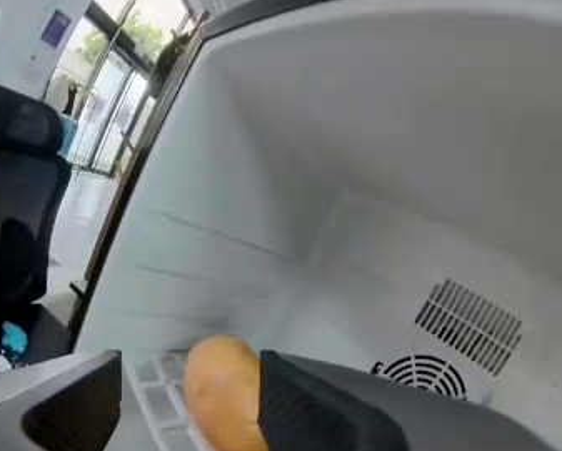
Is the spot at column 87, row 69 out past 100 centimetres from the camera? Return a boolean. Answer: True
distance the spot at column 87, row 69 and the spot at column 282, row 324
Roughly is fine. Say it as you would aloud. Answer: Four hundred twenty-four centimetres.
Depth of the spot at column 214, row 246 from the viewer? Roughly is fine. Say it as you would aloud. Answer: Nineteen centimetres.
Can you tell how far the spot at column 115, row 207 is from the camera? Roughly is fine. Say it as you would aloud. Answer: Fifteen centimetres.
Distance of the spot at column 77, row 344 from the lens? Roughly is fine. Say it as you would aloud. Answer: Fourteen centimetres.
